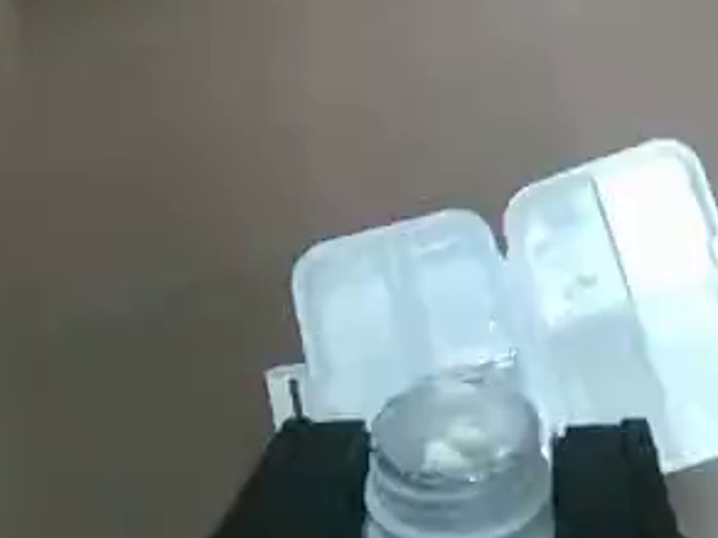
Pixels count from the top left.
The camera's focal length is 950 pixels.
The camera is separated from the surface at (438, 440) by 5.2 in.
The camera is separated from the surface at (436, 116) by 14.8 in.
The camera is separated from the surface at (104, 345) by 15.8 in.
The camera is separated from the surface at (343, 18) by 15.7 in.
The camera is separated from the surface at (532, 82) by 14.5 in.
